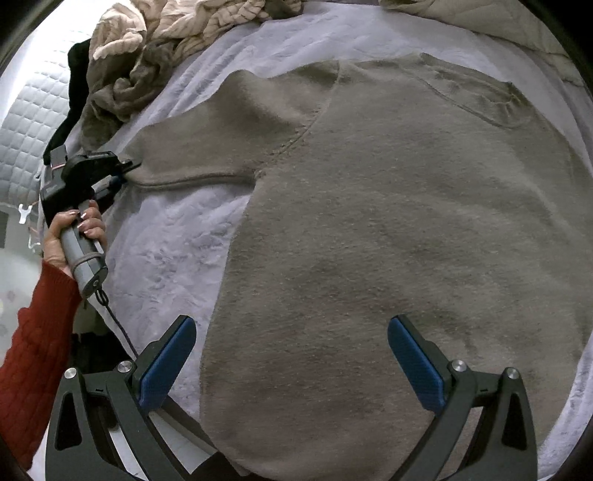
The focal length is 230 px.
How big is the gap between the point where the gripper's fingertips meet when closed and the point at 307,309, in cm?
4.4

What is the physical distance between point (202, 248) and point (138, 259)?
0.12m

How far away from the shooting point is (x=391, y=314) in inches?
5.86

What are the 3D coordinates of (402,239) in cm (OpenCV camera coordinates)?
(8.4, -0.9, 15.6)

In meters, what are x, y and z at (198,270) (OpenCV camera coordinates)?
(-0.089, 0.020, 0.213)

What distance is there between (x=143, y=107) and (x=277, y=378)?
55.4 cm

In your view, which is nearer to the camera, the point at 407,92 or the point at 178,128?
the point at 407,92

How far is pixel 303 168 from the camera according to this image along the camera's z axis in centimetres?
19.3

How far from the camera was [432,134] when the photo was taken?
160mm

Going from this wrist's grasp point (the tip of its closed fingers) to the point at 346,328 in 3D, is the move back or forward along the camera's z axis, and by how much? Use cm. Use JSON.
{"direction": "forward", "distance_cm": 2.9}

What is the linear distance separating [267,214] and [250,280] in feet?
0.20

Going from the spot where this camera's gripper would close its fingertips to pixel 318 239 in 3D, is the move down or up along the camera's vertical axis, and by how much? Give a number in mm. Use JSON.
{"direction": "up", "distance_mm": 45}

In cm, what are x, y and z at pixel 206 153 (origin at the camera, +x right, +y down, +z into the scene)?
(-9.9, -11.7, 24.6)

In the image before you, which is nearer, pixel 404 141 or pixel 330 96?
pixel 404 141

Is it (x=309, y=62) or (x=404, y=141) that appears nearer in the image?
(x=404, y=141)

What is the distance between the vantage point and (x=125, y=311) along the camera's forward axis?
249mm

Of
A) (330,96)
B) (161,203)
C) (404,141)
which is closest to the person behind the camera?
(404,141)

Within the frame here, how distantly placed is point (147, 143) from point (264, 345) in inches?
14.26

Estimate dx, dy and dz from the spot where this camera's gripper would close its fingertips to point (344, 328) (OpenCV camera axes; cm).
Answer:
(3.9, 2.1, 3.0)

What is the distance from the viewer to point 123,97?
0.999ft

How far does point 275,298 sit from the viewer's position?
0.592 feet

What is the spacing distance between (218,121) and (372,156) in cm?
19.7

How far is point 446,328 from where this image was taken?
0.437ft

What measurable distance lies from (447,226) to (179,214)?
10.42 inches

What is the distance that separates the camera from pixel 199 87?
0.923ft

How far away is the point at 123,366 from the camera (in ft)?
0.21

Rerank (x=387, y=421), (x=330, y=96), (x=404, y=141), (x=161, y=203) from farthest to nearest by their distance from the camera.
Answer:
(x=161, y=203), (x=330, y=96), (x=404, y=141), (x=387, y=421)
